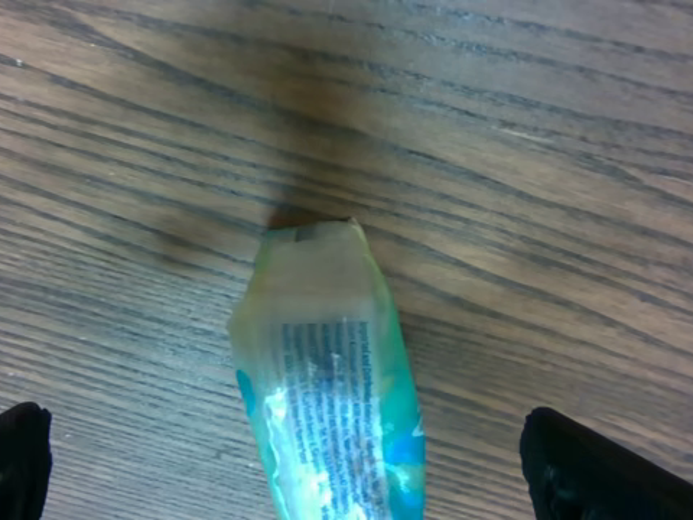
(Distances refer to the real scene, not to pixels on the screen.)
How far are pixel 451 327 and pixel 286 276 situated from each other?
60mm

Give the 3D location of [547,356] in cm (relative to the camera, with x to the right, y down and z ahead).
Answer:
(5.6, 2.7, 13.8)

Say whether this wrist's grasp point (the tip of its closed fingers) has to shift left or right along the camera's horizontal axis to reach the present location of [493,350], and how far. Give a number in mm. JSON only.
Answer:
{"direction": "right", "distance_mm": 51}

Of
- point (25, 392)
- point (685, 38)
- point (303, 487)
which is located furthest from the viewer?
point (25, 392)

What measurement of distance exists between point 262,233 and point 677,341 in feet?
0.387

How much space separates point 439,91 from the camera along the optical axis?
4.44 inches

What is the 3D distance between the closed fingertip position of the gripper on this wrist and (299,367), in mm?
19

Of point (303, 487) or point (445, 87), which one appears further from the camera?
point (445, 87)

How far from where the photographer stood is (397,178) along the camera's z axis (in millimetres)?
119

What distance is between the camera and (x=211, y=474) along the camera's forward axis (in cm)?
14.8

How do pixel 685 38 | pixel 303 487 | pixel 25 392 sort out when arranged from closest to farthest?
pixel 303 487, pixel 685 38, pixel 25 392

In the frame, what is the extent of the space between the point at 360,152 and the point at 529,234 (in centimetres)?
4.9

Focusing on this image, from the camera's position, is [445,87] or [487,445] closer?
[445,87]

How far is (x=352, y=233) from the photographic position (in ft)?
0.378

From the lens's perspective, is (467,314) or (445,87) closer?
(445,87)

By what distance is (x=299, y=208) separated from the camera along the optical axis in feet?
0.396

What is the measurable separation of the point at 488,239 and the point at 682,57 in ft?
0.189

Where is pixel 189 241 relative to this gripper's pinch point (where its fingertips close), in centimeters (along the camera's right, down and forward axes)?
(-3.2, -3.9, 2.8)

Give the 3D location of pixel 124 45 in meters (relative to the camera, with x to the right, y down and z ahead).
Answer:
(-0.052, -0.051, 0.105)

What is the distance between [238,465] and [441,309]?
0.267ft

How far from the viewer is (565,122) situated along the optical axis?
117mm

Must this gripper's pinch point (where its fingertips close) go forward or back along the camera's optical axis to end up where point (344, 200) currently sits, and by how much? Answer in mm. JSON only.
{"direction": "forward", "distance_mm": 26}

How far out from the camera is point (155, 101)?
11.0 centimetres

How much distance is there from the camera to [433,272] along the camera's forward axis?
12.8cm

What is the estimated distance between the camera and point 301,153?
0.380 feet

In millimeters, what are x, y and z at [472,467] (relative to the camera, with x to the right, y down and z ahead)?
(39, 65, 151)

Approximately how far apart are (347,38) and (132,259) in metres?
0.079
